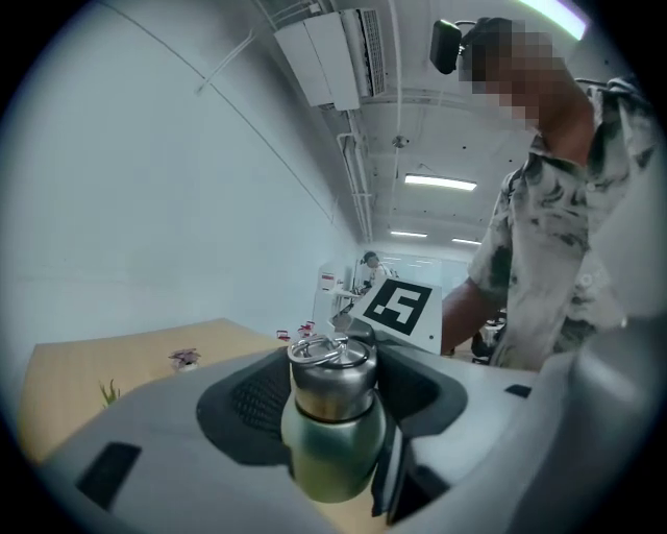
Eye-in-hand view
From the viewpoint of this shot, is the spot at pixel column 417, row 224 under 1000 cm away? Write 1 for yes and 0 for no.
1

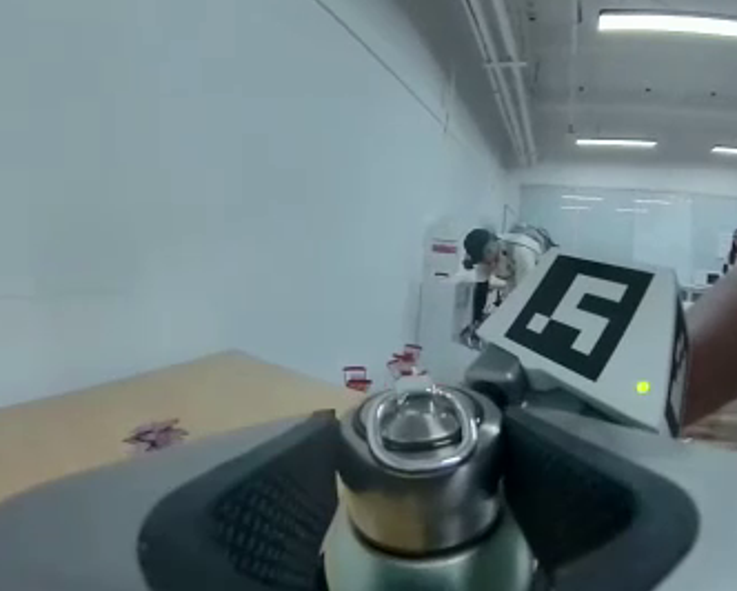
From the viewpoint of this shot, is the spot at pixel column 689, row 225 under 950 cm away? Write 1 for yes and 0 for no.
1

